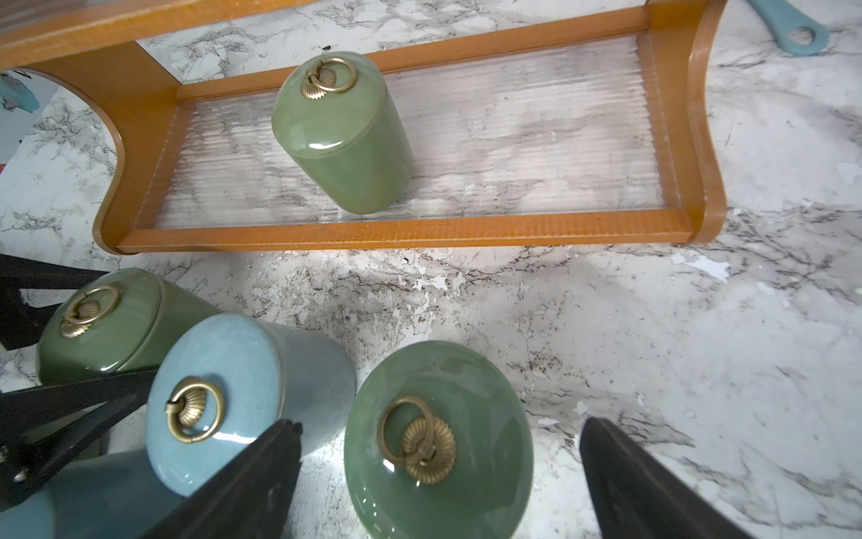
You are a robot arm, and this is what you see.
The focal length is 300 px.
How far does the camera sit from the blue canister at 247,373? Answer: Around 0.139 m.
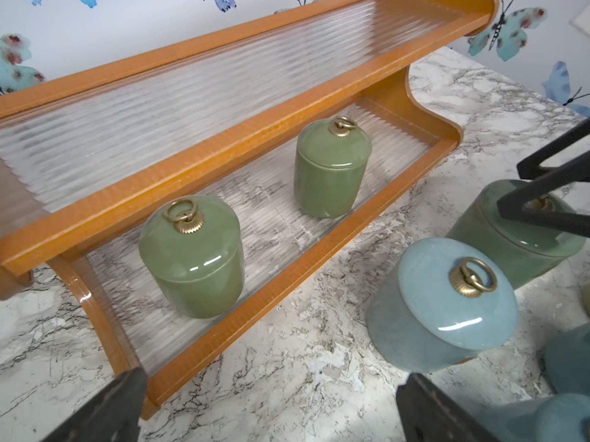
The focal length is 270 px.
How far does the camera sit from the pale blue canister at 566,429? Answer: Around 0.144 m.
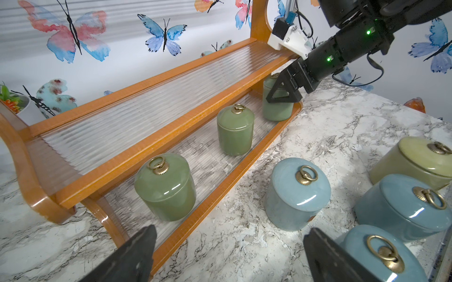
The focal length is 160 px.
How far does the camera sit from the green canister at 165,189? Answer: Around 0.203 m.
